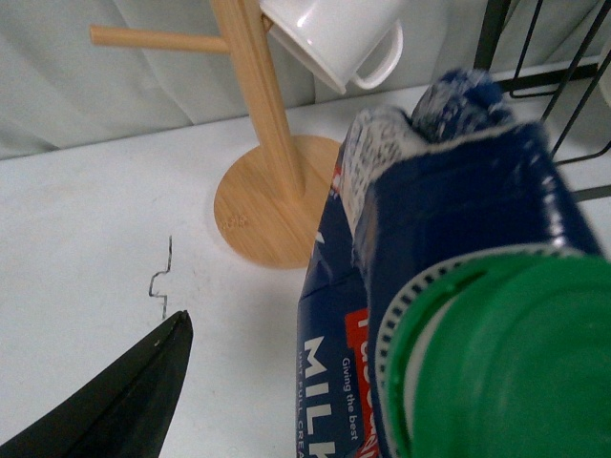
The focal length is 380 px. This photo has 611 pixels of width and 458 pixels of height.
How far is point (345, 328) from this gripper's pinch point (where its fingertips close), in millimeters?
10

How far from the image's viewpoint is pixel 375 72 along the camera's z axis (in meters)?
0.24

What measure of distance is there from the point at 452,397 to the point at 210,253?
0.27 metres

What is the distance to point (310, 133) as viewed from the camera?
347 mm

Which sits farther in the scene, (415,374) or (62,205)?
(62,205)

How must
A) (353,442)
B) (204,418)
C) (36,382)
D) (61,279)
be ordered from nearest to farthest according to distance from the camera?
(353,442) < (204,418) < (36,382) < (61,279)

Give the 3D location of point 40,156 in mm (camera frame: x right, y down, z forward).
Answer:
(-274, -81, 390)

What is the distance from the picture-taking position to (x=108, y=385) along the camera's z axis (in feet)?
0.23

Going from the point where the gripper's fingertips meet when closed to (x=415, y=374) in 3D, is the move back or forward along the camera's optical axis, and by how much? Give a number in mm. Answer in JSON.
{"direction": "back", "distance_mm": 57}

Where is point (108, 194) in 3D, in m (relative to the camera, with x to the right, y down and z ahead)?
(-0.180, -0.037, 0.347)

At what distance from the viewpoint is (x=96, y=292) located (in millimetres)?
292

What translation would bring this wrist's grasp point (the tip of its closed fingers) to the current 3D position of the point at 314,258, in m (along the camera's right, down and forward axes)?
(-0.006, -0.014, 0.026)

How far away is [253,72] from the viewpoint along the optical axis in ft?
0.64

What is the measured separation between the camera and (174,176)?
34.6cm

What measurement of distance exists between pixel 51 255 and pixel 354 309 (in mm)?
311

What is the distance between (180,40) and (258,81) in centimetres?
4.3

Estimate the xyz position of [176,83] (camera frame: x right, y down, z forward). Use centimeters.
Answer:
(-10.5, -12.3, 30.9)

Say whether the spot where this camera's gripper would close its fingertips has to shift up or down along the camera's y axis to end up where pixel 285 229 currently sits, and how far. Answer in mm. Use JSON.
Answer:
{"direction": "up", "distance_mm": 25}

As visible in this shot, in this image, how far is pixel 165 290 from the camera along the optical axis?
0.28m

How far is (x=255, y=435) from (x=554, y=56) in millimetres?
372

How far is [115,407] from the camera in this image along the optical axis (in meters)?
0.07

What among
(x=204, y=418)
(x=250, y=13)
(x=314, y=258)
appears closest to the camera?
(x=314, y=258)

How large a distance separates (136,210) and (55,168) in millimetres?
120

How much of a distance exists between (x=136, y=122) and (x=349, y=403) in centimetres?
34.2

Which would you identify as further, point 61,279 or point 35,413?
point 61,279

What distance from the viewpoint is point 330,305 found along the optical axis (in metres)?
0.12

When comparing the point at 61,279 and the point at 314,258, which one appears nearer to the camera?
the point at 314,258
